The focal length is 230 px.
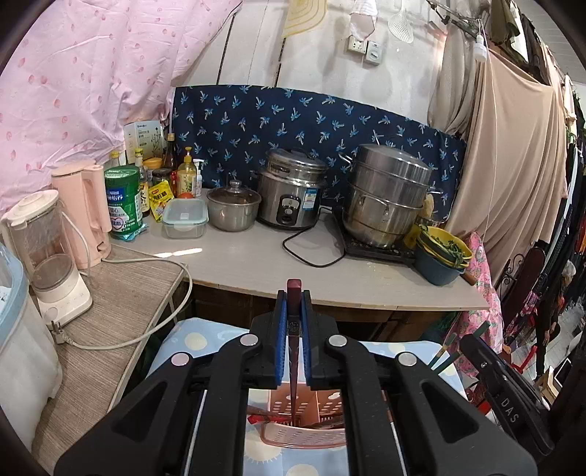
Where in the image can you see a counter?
(256, 264)

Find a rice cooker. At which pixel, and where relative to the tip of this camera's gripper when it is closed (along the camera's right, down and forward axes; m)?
[293,192], offset (-0.001, -0.181, 0.594)

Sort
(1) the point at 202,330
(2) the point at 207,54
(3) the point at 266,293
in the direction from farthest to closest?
1. (2) the point at 207,54
2. (3) the point at 266,293
3. (1) the point at 202,330

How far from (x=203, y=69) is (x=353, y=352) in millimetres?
1221

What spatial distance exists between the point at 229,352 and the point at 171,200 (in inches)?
30.30

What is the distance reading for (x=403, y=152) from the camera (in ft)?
2.063

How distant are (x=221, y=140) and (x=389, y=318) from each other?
3.400ft

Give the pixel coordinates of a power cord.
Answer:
[147, 335]

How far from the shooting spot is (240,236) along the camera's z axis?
2.357ft

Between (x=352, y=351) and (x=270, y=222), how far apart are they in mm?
731

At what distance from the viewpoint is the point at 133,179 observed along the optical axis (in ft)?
1.642

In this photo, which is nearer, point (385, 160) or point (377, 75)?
point (385, 160)

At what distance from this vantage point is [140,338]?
28.7 cm

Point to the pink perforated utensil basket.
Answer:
(303,437)

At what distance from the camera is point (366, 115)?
835 mm

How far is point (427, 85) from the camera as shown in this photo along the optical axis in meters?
0.834

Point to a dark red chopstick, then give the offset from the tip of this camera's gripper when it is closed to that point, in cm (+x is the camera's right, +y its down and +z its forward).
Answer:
(293, 318), offset (0.0, 0.8, -1.7)

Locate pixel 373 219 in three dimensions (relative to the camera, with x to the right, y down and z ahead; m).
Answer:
(0.253, -0.058, 0.682)

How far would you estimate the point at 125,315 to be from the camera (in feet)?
1.045

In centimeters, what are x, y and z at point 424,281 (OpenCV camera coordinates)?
(45.7, 15.4, 68.5)

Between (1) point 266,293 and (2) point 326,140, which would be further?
(2) point 326,140

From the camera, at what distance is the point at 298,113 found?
0.841 m
